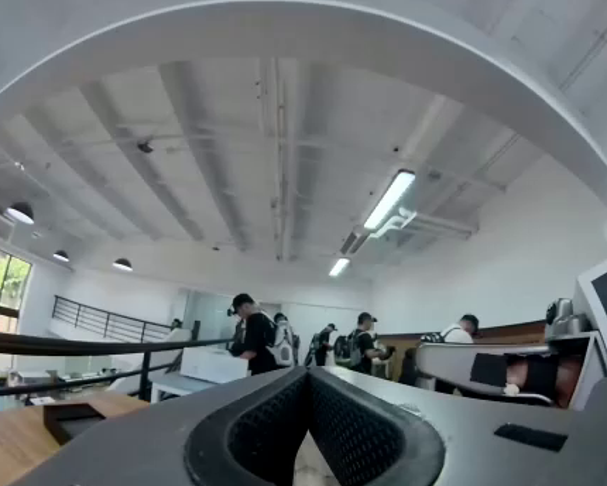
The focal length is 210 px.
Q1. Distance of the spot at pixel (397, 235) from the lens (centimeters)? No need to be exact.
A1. about 387 cm

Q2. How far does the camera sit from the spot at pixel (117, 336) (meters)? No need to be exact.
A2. about 4.58 m

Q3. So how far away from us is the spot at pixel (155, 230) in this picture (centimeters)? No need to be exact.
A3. about 558 cm

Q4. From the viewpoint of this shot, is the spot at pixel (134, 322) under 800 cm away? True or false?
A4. true

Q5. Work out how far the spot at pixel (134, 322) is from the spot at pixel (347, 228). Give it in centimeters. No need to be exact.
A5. about 628 cm

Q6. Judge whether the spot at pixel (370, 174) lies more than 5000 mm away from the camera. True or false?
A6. false

